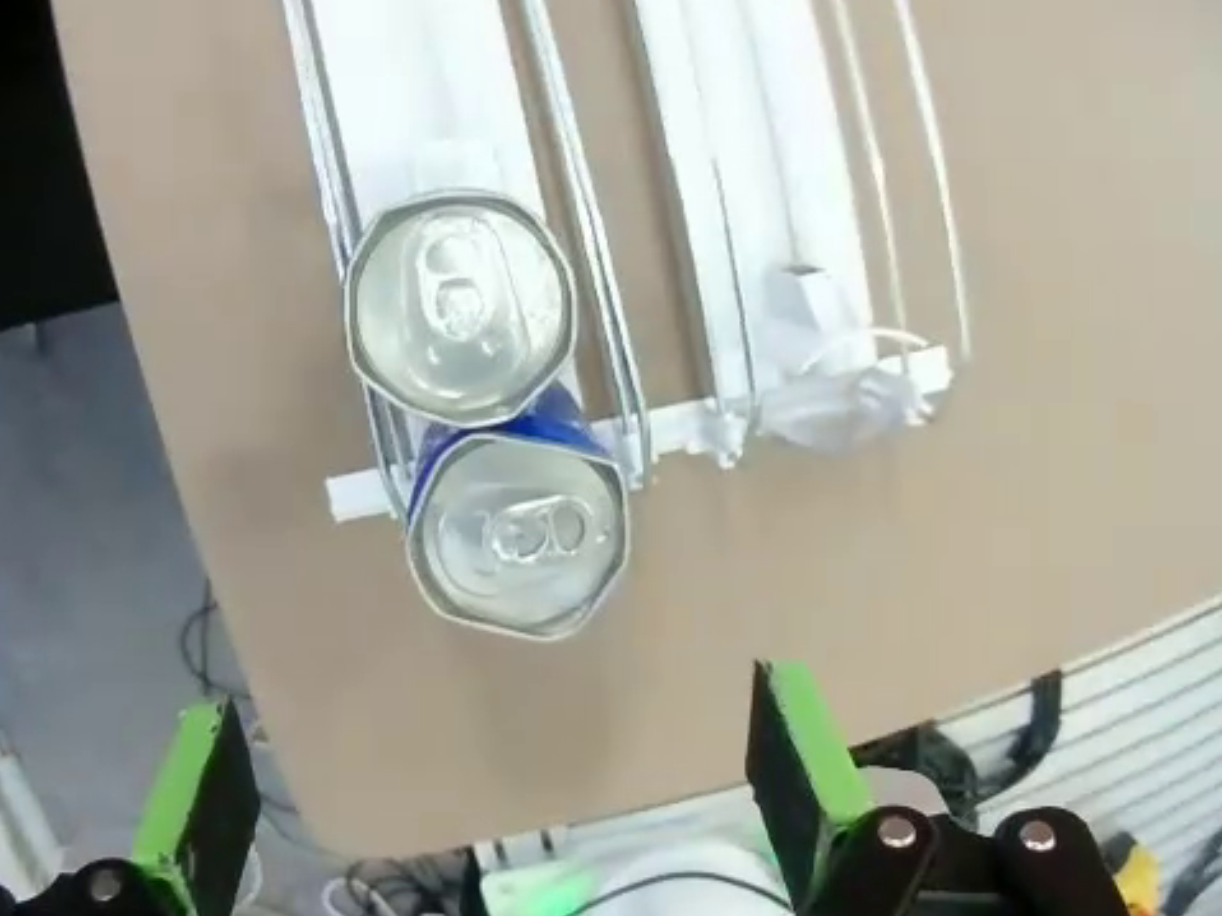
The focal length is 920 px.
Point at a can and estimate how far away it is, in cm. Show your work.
Pixel: (463, 327)
Endpoints: (460, 192), (460, 427)
Size in the image = 427 - 192 = 235 px
Actual size ≈ 5.0 cm
Distance from the camera = focal length × actual size / size in the image = 920 × 5.0 / 235 = 19.6 cm
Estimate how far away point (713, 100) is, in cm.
31.3
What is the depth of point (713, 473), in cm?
35.0
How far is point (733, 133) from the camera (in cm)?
31.6
